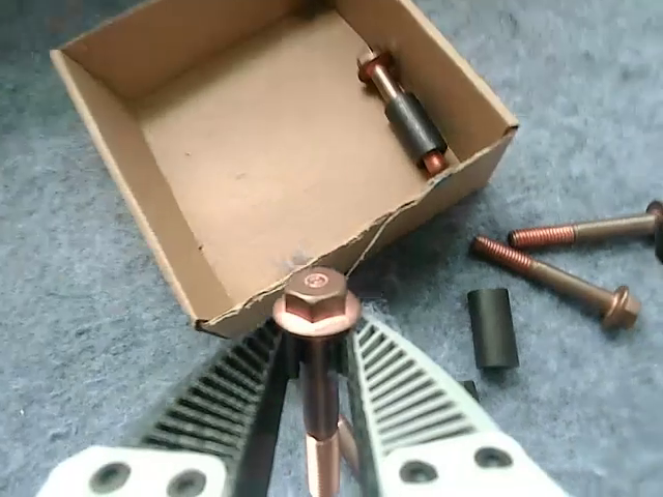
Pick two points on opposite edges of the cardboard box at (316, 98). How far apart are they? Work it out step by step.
Real size: about 15.2 cm
Edges: (126, 202), (440, 31)
Size in pixels = sqrt((440 - 126)^2 + (202 - 31)^2) = 358 px
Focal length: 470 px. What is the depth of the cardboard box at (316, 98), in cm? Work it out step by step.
Depth = focal length * real size / size in pixels = 470 * 15.2 / 358 = 20.0 cm
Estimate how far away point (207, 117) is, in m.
0.261
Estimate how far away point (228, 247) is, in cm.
23.8
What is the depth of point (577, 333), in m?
0.212
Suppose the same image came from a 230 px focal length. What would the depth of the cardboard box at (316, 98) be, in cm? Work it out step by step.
Depth = focal length * real size / size in pixels = 230 * 15.2 / 358 = 9.8 cm
